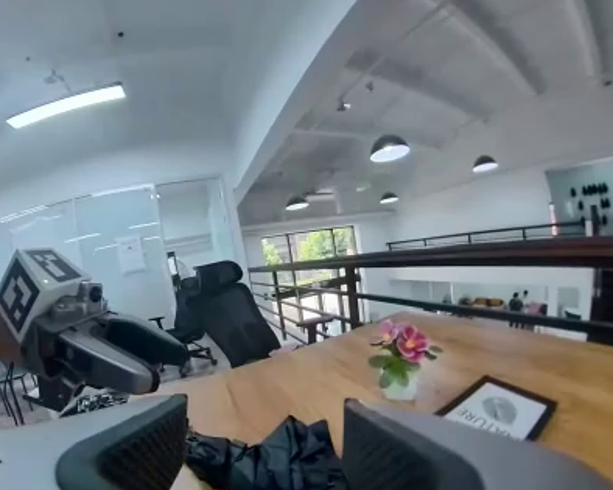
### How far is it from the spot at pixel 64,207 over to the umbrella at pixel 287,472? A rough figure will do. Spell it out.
three hundred seventy-four centimetres

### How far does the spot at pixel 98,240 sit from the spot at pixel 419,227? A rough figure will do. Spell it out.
seven hundred fifty-four centimetres

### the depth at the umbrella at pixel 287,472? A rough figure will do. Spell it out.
seventeen centimetres

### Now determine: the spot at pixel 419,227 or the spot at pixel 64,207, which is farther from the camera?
the spot at pixel 419,227

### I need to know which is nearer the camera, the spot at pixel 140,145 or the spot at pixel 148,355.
the spot at pixel 148,355

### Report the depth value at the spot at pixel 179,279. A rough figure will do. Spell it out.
three hundred seven centimetres

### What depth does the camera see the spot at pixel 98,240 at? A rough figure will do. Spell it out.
two hundred thirty-two centimetres

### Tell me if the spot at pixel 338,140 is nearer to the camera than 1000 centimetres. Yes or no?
yes

